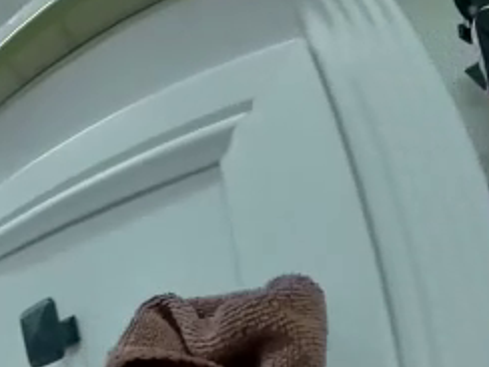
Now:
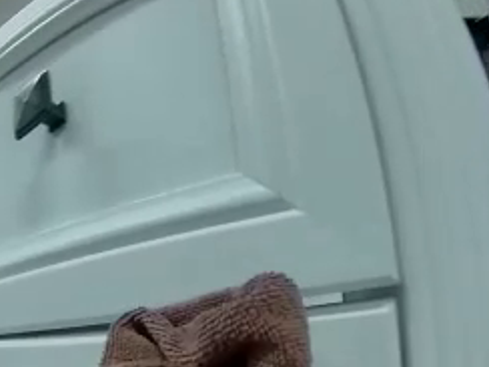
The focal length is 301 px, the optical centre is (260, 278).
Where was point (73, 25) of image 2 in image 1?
[73, 219]
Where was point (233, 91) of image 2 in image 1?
hidden
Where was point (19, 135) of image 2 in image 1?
[40, 365]
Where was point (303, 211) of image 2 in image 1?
out of view
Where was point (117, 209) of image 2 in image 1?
out of view
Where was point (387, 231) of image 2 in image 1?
out of view
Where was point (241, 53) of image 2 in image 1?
hidden
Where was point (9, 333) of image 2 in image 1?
out of view
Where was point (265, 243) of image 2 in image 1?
out of view
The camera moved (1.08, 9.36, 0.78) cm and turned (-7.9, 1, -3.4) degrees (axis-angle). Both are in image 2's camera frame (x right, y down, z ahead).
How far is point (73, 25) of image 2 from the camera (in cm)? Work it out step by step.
In image 1: (73, 219)
Lens distortion: too large to triangulate
Depth by eye ≈ 13.1 cm
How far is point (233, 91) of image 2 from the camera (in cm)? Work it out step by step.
In image 1: hidden, so can't triangulate
Depth by eye ≈ 11.2 cm
